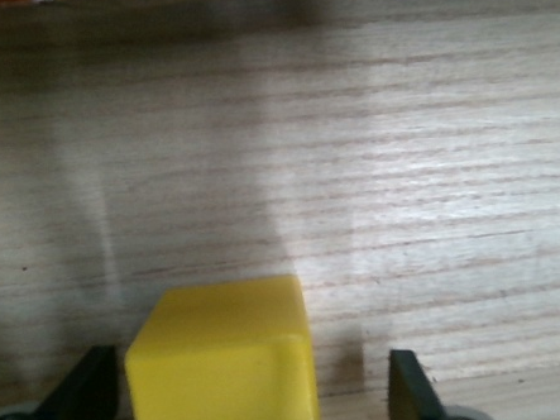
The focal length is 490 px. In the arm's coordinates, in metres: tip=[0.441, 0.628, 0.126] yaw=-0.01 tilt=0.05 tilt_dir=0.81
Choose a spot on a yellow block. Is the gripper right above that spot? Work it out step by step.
Yellow block: at (220, 370)
Spot straight below the gripper: (257, 363)
Gap right in the picture ≈ -0.009 m
Gap up in the picture ≈ 0.015 m
Picture right, in the arm's axes = (cos(yaw), sin(yaw)) = (cos(-0.01), sin(-0.01)) = (1.000, -0.010)
Picture up, in the arm's axes = (-sin(yaw), cos(yaw)) = (0.010, 1.000)
Move = gap right * picture right + gap up * picture up = -0.009 * (1.000, -0.010) + 0.015 * (0.010, 1.000) = (-0.009, 0.015) m
Goal = tip + move = (0.441, 0.628) + (-0.009, 0.015) = (0.432, 0.643) m
Distance to move = sqrt((-0.009)^2 + 0.015^2) = 0.017 m
Lined up (within 0.02 m)? 0.017 < 0.02, so yes
